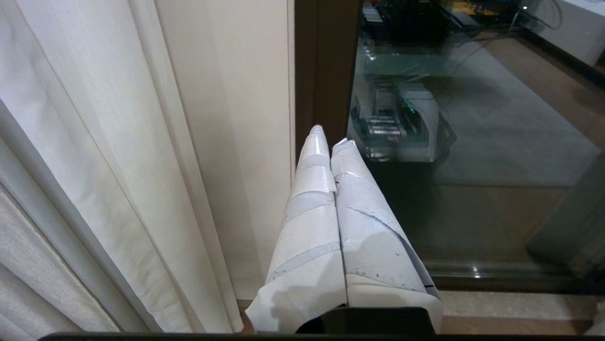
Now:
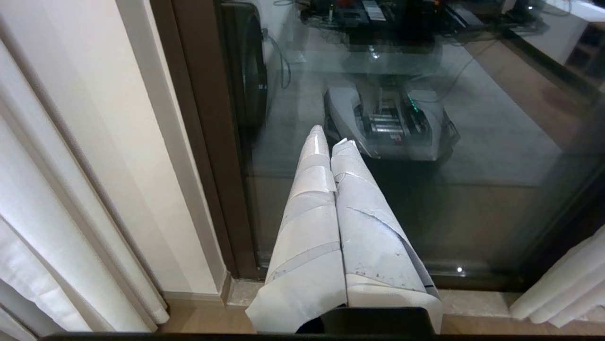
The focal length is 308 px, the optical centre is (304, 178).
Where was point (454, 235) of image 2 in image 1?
[525, 235]
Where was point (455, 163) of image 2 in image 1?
[543, 166]
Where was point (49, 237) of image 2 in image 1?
[181, 251]
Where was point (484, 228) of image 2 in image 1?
[555, 228]
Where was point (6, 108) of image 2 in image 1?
[162, 120]
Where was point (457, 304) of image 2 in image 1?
[524, 303]
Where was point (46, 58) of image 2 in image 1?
[196, 68]
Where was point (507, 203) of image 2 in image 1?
[584, 204]
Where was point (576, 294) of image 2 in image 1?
out of view
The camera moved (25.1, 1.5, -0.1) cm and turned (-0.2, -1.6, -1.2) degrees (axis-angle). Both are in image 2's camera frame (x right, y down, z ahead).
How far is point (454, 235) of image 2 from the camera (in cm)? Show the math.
In image 1: (525, 235)
Lens distortion: small
With the camera's turn undone = (525, 235) rotated by (0.2, 1.6, 1.2) degrees = (537, 240)
Disparity in x = 537 - 454 = 83 px
Pixels from centre = 537 - 304 = 233 px
Depth = (focal length * move right - pixels from centre * move ahead) / disparity = (308 * 25.1 - 233 * (-0.1)) / 83 = (7730.8 - (-23.3)) / 83 = 7754.1 / 83 = 93.4 cm
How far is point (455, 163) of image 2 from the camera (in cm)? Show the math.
In image 1: (543, 166)
Lens distortion: small
With the camera's turn undone = (543, 166) rotated by (0.2, 1.6, 1.2) degrees = (557, 170)
Disparity in x = 557 - 455 = 102 px
Pixels from centre = 557 - 304 = 253 px
Depth = (focal length * move right - pixels from centre * move ahead) / disparity = (308 * 25.1 - 253 * (-0.1)) / 102 = (7730.8 - (-25.3)) / 102 = 7756.1 / 102 = 76.0 cm
